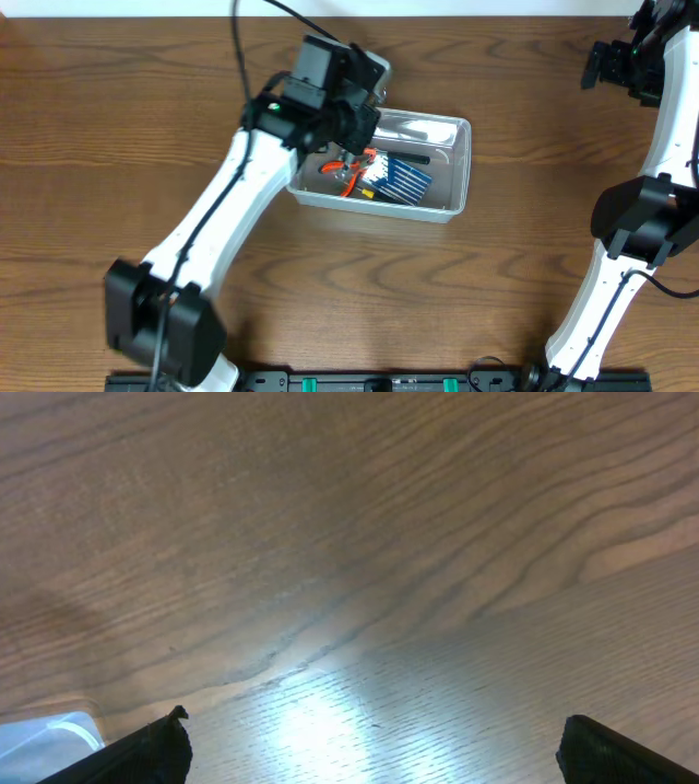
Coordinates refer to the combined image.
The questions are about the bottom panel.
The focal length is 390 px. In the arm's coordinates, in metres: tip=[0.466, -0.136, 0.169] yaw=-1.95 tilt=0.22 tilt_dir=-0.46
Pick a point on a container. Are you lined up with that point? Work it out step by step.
Container: at (40, 743)
Going straight down, the gripper lands at: (368, 602)
Gap right in the image ≈ -0.256 m
Gap up in the image ≈ -0.115 m
Image right, in the arm's axes = (cos(yaw), sin(yaw)) = (cos(-1.95), sin(-1.95)) = (-0.370, -0.929)
Image up, in the arm's axes = (-sin(yaw), cos(yaw)) = (0.929, -0.370)
Move = gap right × image right + gap up × image up = -0.256 × (-0.370, -0.929) + (-0.115) × (0.929, -0.370) = (-0.012, 0.280) m
Target = tip + move = (0.466, -0.136) + (-0.012, 0.280) = (0.454, 0.144) m
Length of the move = √((-0.012)² + 0.280²) = 0.280 m
Lined up (within 0.02 m)? 0.280 ≥ 0.02, so no
